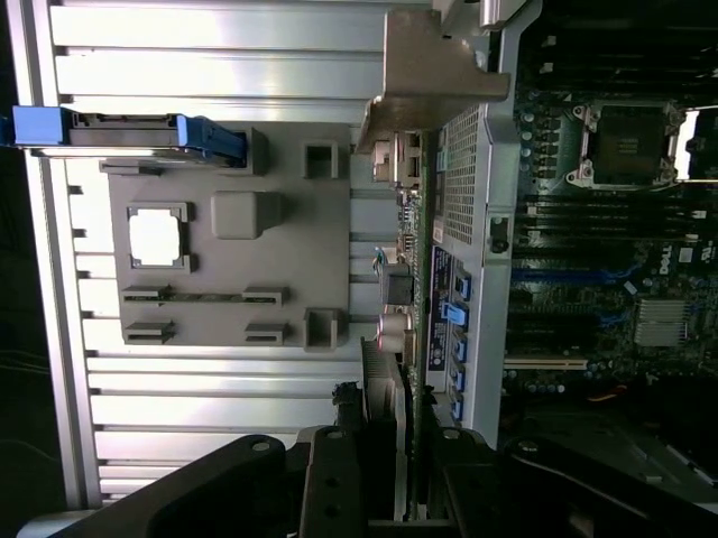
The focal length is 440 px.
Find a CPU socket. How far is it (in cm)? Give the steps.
Pixel: (629, 140)
Edges: (581, 145), (676, 147)
Span in the image = √((676 - 581)² + (147 - 145)²) = 95 px
Real span ≈ 8.2 cm
Distance from the camera = focal length · real span / span in the image = 440 · 8.2 / 95 = 38.0 cm
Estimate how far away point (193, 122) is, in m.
0.243
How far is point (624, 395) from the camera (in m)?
0.373
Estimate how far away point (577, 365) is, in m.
0.407
